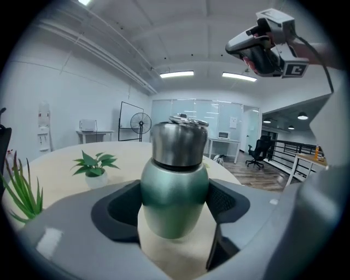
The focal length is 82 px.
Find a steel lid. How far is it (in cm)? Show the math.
Position in the image: (179, 144)
Endpoints: (151, 138), (204, 147)
Size in the image = √((204 - 151)² + (147 - 138)²) = 54 px
Actual size ≈ 6.3 cm
Depth = focal length · actual size / size in the image = 82 · 6.3 / 54 = 9.6 cm
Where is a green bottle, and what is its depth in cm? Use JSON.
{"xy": [175, 196], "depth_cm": 8.6}
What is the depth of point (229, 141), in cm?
231.2
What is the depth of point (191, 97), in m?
3.412
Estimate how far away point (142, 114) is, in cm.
293.6
